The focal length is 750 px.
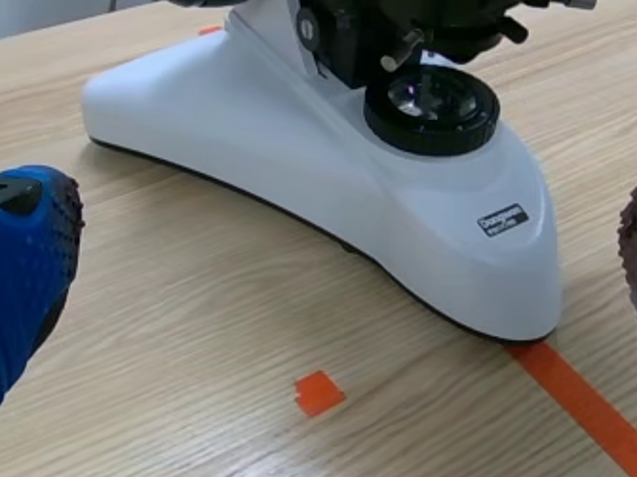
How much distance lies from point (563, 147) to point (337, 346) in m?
0.222

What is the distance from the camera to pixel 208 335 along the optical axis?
0.357 metres

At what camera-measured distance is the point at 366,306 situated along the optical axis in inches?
14.75

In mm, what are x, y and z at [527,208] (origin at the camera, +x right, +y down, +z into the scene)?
(96, -14, 348)

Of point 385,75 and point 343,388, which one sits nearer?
point 343,388

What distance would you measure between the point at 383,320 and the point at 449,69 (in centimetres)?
12.9

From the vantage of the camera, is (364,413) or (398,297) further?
(398,297)

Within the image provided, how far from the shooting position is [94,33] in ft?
1.836

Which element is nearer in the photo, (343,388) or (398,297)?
(343,388)

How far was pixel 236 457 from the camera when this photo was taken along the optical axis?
1.024 ft

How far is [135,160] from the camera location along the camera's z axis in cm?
45.1

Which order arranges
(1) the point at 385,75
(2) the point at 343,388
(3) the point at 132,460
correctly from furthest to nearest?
(1) the point at 385,75 > (2) the point at 343,388 > (3) the point at 132,460

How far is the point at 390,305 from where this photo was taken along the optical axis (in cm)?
37.6

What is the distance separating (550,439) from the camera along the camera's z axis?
32.5 cm

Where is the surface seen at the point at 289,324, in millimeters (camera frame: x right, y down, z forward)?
(-14, 41, 364)

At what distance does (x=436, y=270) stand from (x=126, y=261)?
16.1 cm

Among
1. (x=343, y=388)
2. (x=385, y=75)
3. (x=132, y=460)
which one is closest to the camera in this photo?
(x=132, y=460)

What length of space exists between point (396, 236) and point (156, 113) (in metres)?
0.155

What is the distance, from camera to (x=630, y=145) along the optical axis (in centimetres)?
48.5

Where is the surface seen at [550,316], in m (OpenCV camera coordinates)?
(0.106, 0.036, 0.348)

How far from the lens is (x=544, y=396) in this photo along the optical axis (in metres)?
0.341

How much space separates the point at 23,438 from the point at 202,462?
0.077 meters

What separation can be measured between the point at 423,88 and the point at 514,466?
0.575ft
